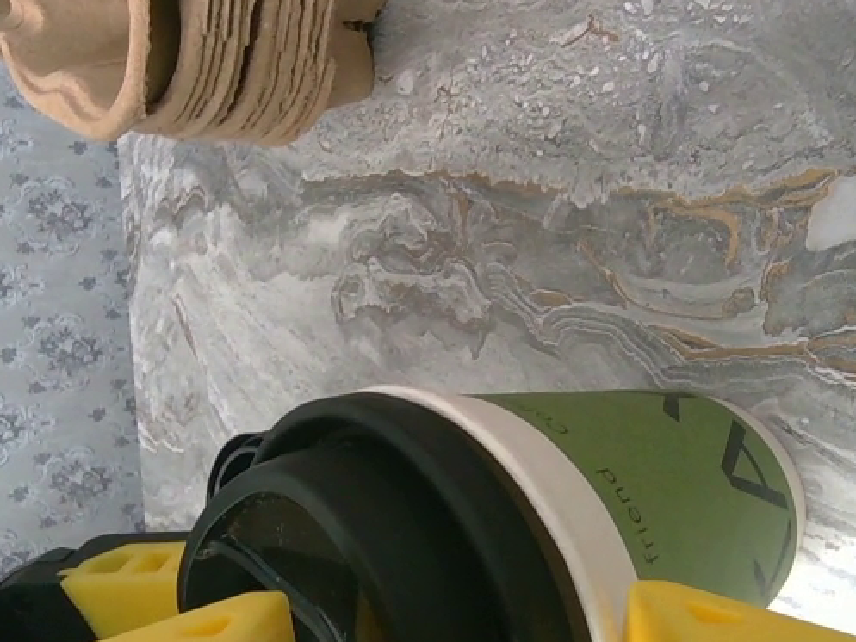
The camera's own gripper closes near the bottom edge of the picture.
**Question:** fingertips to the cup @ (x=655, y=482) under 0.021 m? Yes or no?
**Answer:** no

